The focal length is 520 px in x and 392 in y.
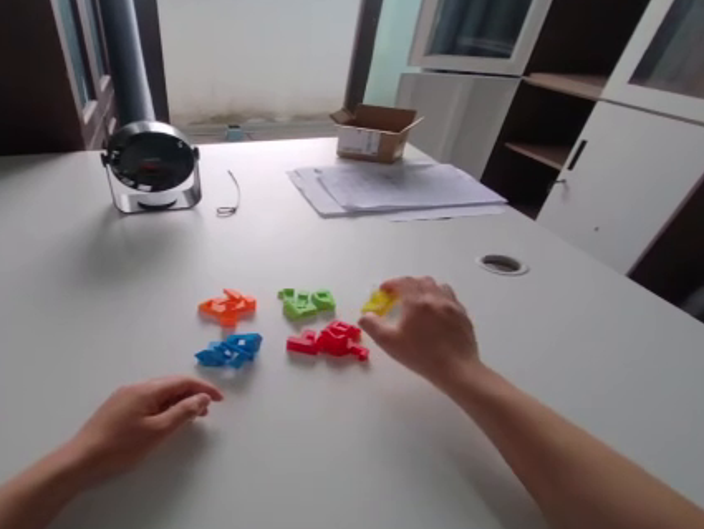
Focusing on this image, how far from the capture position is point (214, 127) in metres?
3.134

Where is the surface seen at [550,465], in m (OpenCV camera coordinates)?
(0.136, 0.191, 0.407)

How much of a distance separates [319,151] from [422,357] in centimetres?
81.5

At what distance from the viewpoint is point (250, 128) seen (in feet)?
10.086

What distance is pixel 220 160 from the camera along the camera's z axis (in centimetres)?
105.2

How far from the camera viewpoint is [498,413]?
43.8cm

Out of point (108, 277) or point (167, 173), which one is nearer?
point (108, 277)

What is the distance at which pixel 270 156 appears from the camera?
1099 mm

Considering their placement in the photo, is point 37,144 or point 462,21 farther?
point 462,21

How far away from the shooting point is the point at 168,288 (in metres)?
0.629

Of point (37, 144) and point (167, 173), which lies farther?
point (37, 144)

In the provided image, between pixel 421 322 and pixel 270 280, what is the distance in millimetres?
251

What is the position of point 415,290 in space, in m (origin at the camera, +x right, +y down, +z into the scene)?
(0.058, 0.033, 0.533)

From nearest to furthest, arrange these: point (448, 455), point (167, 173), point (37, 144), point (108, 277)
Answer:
point (448, 455)
point (108, 277)
point (167, 173)
point (37, 144)

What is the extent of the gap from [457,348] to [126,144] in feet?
2.058

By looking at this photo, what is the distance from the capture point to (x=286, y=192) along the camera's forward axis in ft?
3.104

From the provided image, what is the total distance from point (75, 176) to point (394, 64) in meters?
1.655

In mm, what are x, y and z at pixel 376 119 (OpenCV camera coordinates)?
(40, -394, 1104)

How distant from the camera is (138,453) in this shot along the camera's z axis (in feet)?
1.243

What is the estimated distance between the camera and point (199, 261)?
27.60 inches

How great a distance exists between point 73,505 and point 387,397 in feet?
0.997

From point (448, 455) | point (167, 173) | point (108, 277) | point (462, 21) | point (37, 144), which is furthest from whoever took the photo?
point (462, 21)

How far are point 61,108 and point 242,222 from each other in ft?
1.851
